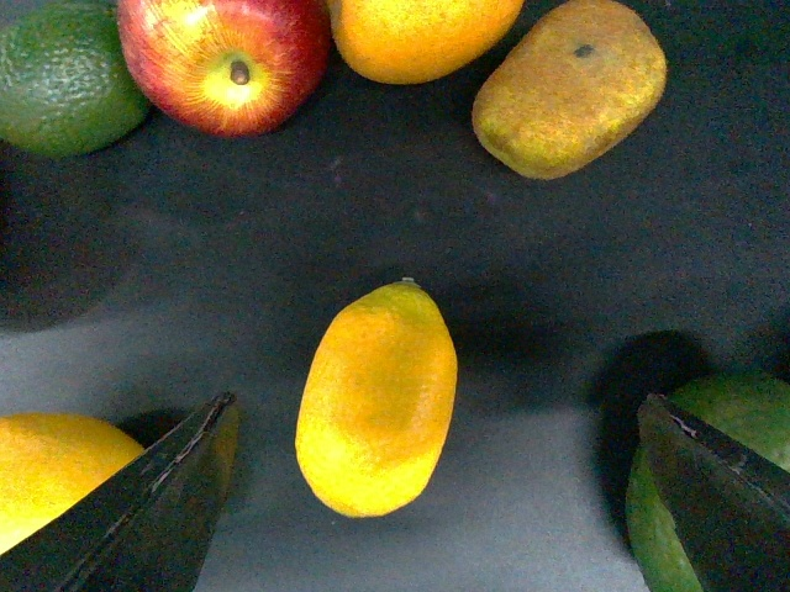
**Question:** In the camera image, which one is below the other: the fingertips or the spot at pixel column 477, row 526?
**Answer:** The spot at pixel column 477, row 526 appears below the fingertips in the camera image.

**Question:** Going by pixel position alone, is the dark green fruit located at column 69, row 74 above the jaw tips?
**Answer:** Yes.

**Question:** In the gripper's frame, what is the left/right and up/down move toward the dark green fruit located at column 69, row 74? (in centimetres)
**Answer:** The gripper should go 14.2 centimetres to the left and 5.1 centimetres up.

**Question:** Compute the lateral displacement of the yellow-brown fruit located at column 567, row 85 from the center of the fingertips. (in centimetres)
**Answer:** Maybe 5.3 centimetres to the right.

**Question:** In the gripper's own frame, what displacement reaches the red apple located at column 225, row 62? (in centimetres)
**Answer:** In the end effector's own frame, reaching the red apple located at column 225, row 62 takes a move of 7.0 centimetres to the left, 5.6 centimetres up and 12.2 centimetres forward.

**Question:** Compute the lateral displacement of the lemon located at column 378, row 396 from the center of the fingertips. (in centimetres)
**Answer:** Maybe 1.3 centimetres to the left.

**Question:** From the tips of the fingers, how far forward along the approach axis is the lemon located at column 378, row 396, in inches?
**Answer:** Looks like 1.7 inches.

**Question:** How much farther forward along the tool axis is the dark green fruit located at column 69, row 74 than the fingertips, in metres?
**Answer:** Approx. 0.143 metres.

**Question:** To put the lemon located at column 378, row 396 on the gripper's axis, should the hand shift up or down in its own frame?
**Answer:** To aim directly at the lemon located at column 378, row 396, the end effector must shift, in its own frame, down.

